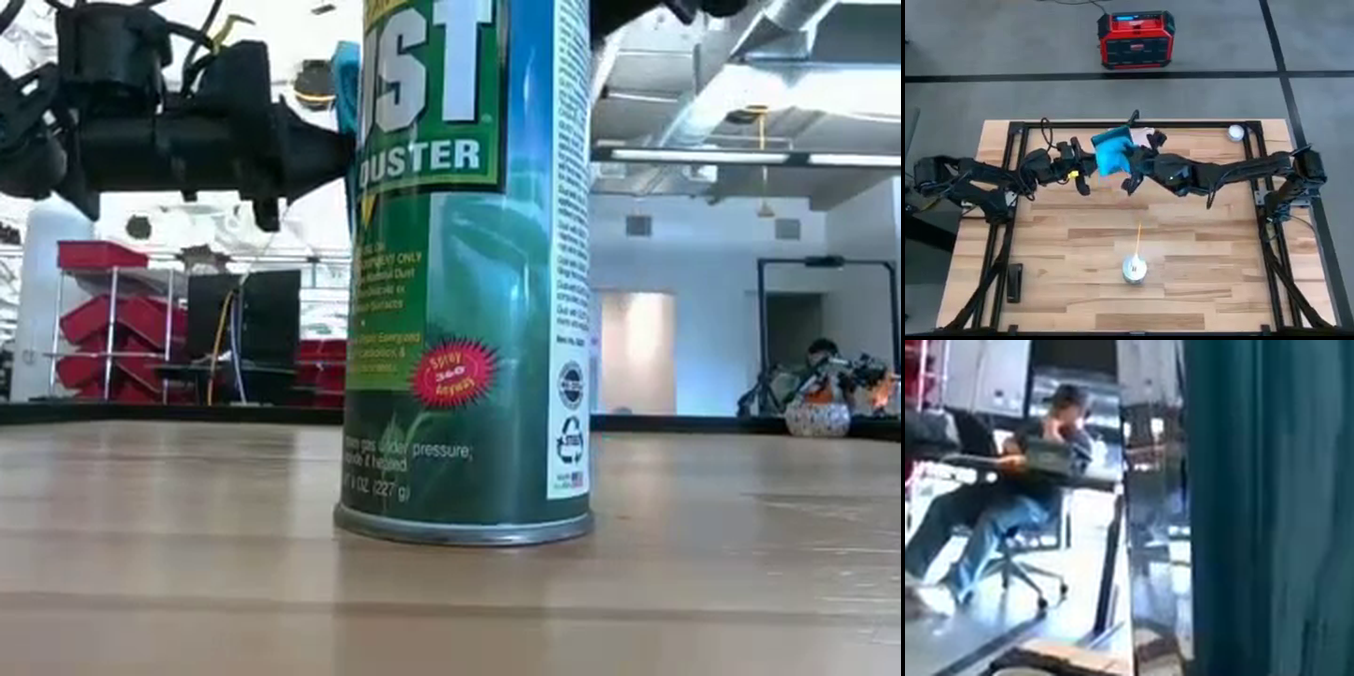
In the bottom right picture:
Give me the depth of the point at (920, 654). ~293 centimetres
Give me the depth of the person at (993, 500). ~357 centimetres
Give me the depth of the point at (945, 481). ~373 centimetres
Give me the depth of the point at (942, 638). ~315 centimetres
